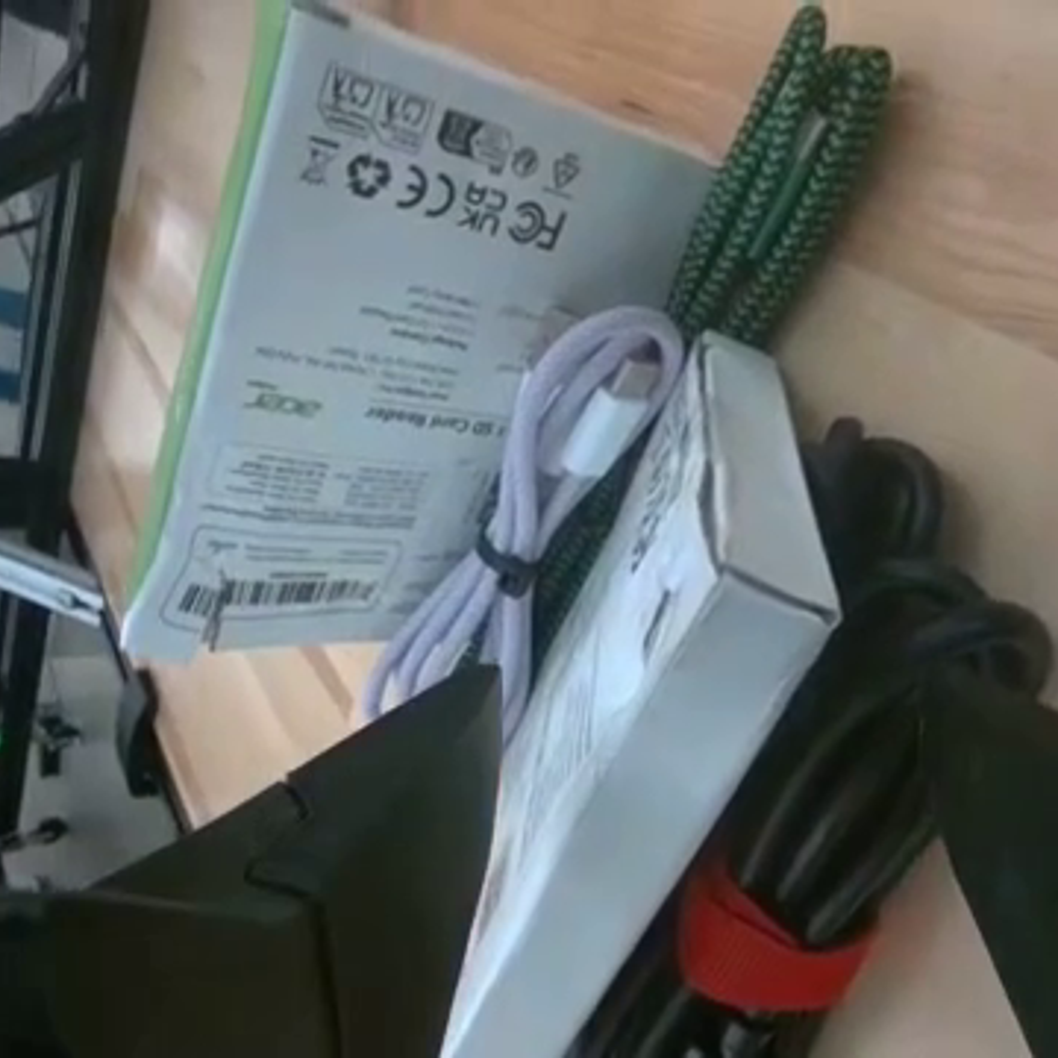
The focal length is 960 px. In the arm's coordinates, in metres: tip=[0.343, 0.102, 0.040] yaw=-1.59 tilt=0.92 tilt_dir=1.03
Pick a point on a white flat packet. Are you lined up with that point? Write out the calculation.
White flat packet: at (650, 692)
Spot straight below the gripper: (716, 698)
Error right in the picture ≈ 0.000 m
Error up in the picture ≈ 0.002 m
Picture right, in the arm's axes = (cos(yaw), sin(yaw)) = (cos(-1.59), sin(-1.59)) = (-0.019, -1.000)
Picture up, in the arm's axes = (-sin(yaw), cos(yaw)) = (1.000, -0.019)
Move = error right · picture right + error up · picture up = 0.000 · (-0.019, -1.000) + 0.002 · (1.000, -0.019) = (0.002, 0.000) m
Target = tip + move = (0.343, 0.102) + (0.002, 0.000) = (0.345, 0.102) m
Length of the move = √(0.002² + 0.000²) = 0.002 m
Lined up (within 0.02 m)? 0.002 < 0.02, so yes
